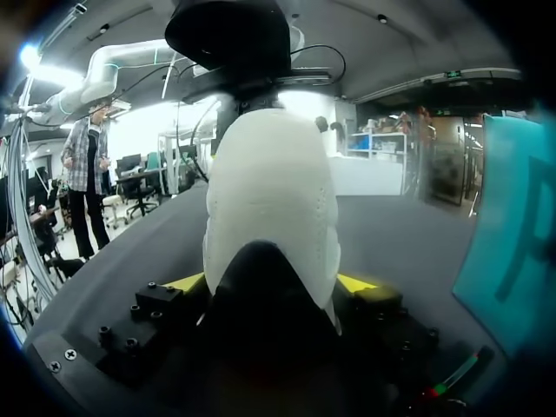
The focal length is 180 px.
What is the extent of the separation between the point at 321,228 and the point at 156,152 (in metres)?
2.343

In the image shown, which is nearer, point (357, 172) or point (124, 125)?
point (357, 172)

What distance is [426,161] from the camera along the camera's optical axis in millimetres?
2378

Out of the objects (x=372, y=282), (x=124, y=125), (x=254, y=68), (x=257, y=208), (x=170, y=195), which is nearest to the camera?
(x=257, y=208)

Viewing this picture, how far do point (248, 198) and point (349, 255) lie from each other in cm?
15.2

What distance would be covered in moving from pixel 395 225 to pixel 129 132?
17.359 feet

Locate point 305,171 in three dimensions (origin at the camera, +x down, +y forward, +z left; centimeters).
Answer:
(-1.7, 7.6, -1.4)

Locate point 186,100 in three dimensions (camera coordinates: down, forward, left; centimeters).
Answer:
(-10.5, 13.8, 8.2)

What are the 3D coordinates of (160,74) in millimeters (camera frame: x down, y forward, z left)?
(-2883, 2518, 2356)

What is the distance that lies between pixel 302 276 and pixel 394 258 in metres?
0.155

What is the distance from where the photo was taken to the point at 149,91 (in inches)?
114.39

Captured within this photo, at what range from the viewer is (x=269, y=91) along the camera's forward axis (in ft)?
0.399

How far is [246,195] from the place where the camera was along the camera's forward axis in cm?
7.6

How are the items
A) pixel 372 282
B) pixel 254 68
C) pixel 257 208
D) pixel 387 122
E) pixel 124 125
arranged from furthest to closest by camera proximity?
pixel 124 125 > pixel 387 122 > pixel 372 282 > pixel 254 68 > pixel 257 208

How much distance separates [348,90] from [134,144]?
19.361 feet

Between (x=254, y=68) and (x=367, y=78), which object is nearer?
(x=254, y=68)

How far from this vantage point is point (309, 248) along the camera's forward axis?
75mm

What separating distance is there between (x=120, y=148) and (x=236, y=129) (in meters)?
5.342

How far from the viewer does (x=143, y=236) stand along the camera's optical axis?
0.224 metres

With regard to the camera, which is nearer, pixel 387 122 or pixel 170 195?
pixel 170 195

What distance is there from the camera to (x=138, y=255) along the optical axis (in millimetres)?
173

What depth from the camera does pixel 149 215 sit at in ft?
1.045

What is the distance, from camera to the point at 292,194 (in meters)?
0.074
